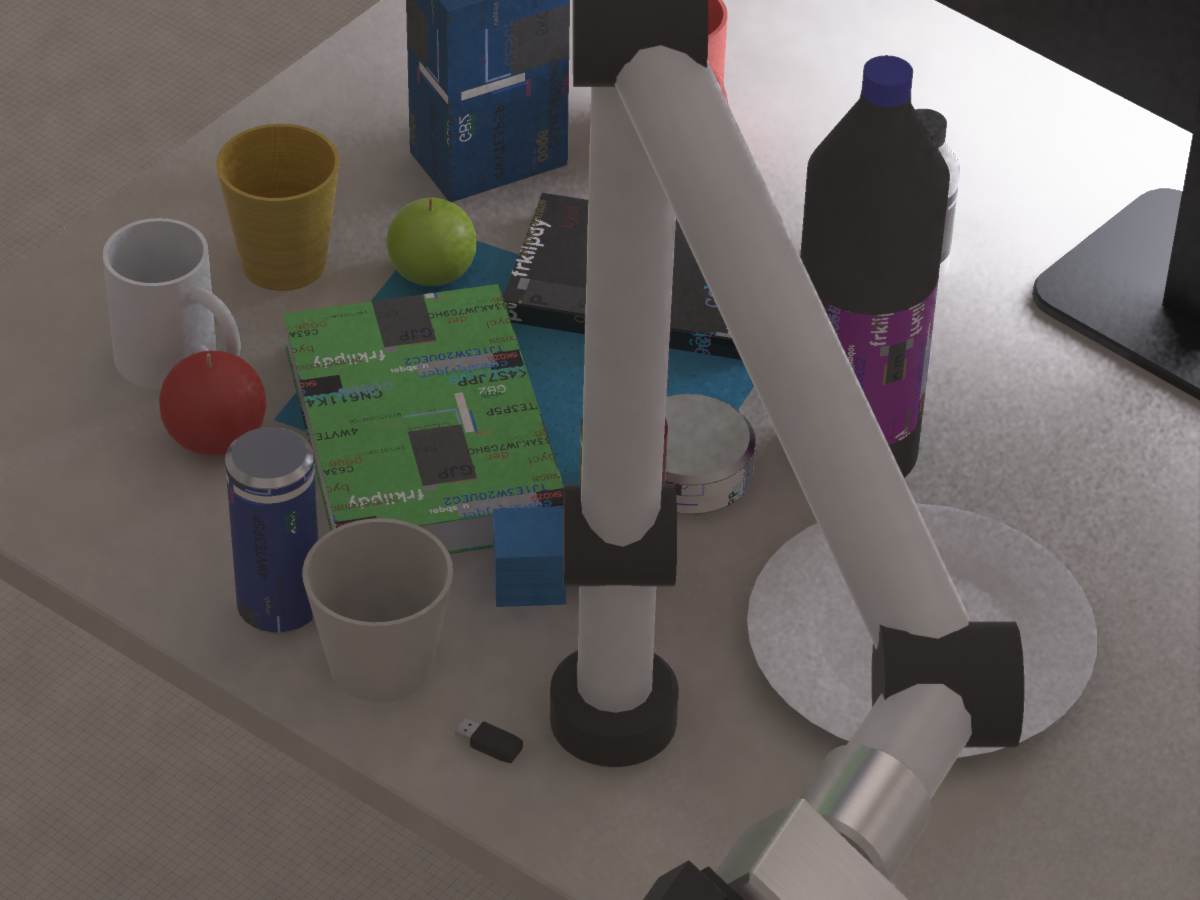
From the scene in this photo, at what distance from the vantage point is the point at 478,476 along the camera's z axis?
2.15 m

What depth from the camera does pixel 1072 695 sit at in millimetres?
2043

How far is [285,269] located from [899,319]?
460 millimetres

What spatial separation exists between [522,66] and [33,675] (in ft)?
3.12

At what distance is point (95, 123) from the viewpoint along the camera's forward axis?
11.863 ft

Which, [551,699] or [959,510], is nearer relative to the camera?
[551,699]

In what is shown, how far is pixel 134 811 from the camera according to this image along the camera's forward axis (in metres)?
2.92

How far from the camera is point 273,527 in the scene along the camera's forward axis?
6.634ft

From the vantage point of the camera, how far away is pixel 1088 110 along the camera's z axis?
2.49 m

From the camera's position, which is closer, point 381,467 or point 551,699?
point 551,699

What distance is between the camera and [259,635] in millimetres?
2090

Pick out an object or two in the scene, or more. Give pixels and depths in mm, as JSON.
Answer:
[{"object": "mug", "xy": [161, 299], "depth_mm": 2197}, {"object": "bottle", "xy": [880, 246], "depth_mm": 2046}]

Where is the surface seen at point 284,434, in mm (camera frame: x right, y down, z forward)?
(-190, -9, 2027)

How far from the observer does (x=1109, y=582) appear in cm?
213.7

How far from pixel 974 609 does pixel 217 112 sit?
67.67 inches

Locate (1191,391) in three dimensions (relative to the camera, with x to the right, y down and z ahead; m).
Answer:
(0.398, -0.039, 2.260)

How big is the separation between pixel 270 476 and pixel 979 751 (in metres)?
0.45
